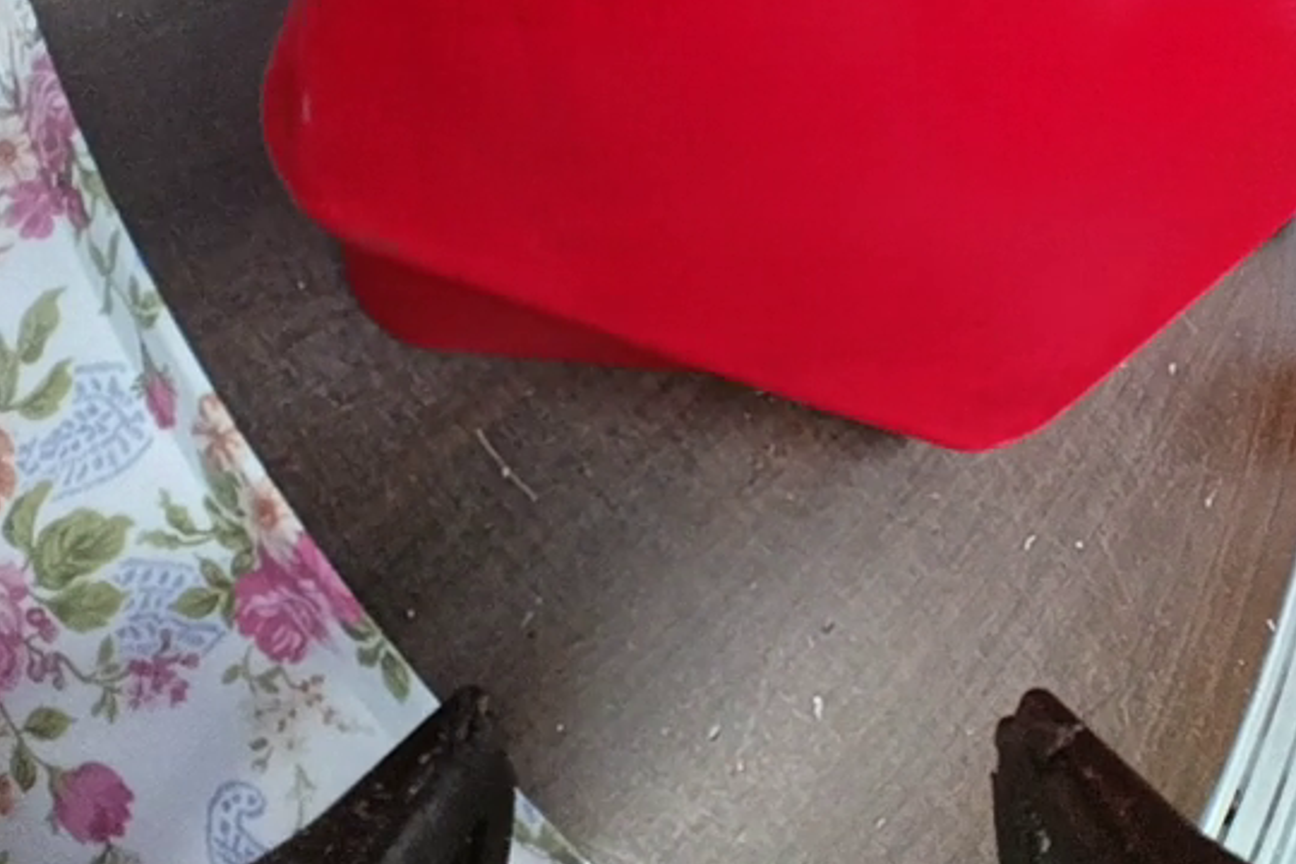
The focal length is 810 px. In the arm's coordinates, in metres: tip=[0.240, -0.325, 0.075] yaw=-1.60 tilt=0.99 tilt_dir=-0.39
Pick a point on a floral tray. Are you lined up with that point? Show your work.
Floral tray: pixel (152, 601)
Spot straight below the gripper: (595, 715)
Offset right in the picture ≈ -0.087 m
Offset up in the picture ≈ 0.009 m
Picture right, in the arm's axes = (cos(yaw), sin(yaw)) = (cos(-1.60), sin(-1.60)) = (-0.029, -1.000)
Picture up, in the arm's axes = (-sin(yaw), cos(yaw)) = (1.000, -0.029)
Move = offset right × picture right + offset up × picture up = -0.087 × (-0.029, -1.000) + 0.009 × (1.000, -0.029) = (0.012, 0.087) m
Goal = tip + move = (0.240, -0.325) + (0.012, 0.087) = (0.252, -0.238) m
Length of the move = √(0.012² + 0.087²) = 0.088 m
Lined up (within 0.02 m)? 0.088 ≥ 0.02, so no
